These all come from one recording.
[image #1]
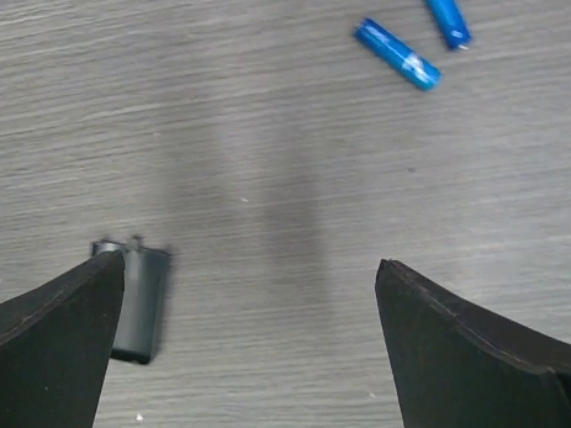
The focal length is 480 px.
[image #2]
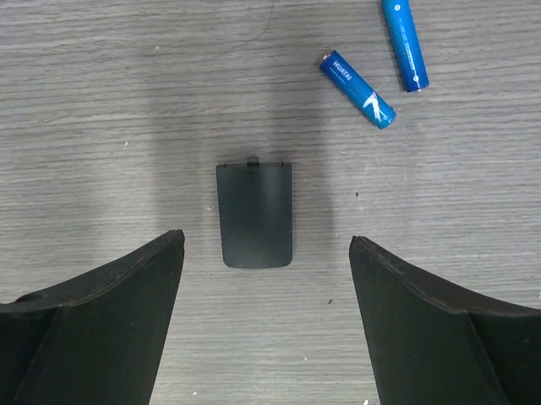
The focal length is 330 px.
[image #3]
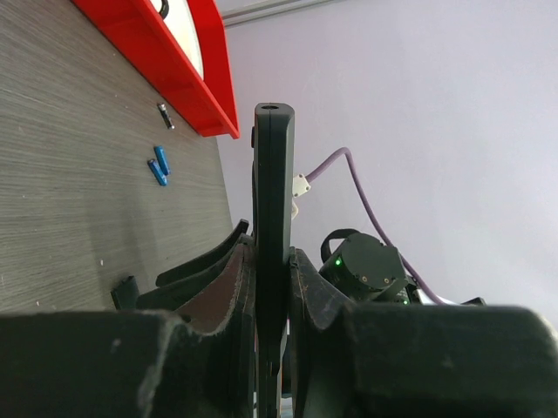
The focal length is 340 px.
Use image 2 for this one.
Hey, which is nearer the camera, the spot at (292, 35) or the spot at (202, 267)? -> the spot at (292, 35)
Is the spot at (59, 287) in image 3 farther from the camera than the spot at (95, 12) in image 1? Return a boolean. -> true
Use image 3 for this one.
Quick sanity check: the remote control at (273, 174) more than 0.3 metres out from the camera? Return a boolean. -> false
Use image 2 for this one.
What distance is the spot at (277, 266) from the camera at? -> 0.18 metres
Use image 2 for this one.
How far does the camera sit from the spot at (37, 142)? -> 0.17 metres
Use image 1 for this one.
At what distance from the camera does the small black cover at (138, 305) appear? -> 0.23 metres
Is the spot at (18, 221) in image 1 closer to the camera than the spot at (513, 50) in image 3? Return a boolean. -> true
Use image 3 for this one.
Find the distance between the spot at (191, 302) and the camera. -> 0.08 metres
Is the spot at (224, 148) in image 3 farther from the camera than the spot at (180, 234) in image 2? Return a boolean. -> true
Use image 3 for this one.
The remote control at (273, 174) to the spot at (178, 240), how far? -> 0.42 metres
